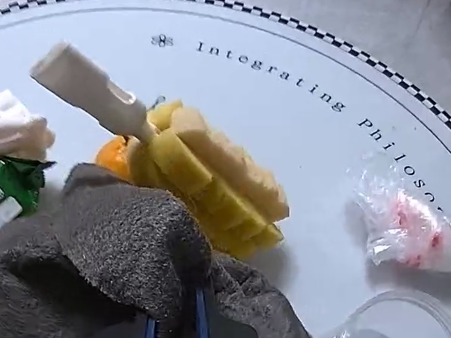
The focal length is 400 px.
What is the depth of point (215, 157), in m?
0.20
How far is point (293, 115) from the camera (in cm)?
34.9
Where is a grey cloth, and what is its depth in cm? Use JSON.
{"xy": [120, 249], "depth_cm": 11.1}
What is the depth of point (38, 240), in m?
0.12
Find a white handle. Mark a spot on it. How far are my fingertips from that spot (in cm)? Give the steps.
Where the fingertips would meet: pixel (180, 304), depth ≈ 12.9 cm
White handle: pixel (113, 107), depth ≈ 17.6 cm
Ahead = object depth − fingertip depth = 17.6 − 12.9 = 4.7 cm
Right of the fingertips ≈ -2.9 cm
Down from the fingertips ≈ -7.5 cm
Total distance = √(ahead² + right² + down²) = √(4.7² + (-2.9)² + (-7.5)²) = 9.3 cm
